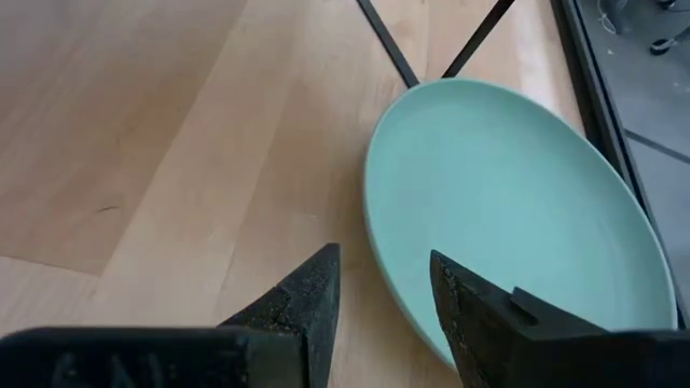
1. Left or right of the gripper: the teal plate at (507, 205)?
Right.
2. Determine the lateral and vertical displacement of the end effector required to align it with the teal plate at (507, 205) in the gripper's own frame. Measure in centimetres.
Right: 8.9 centimetres, then down: 2.6 centimetres.
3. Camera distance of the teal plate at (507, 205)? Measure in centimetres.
Around 21.7 centimetres.
